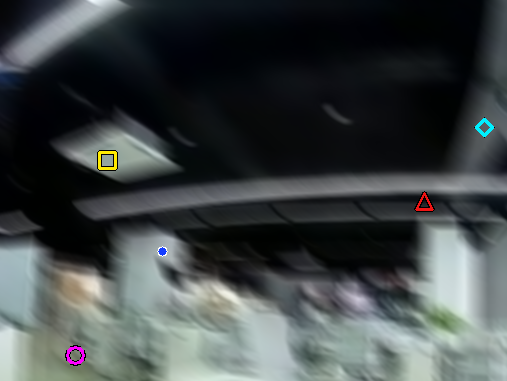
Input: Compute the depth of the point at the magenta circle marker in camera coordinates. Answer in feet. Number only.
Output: 13
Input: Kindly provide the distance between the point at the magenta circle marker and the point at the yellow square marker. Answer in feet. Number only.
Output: 9
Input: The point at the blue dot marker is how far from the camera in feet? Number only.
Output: 16
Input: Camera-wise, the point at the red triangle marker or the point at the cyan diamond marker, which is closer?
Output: point at the cyan diamond marker
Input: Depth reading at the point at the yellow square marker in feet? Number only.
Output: 12
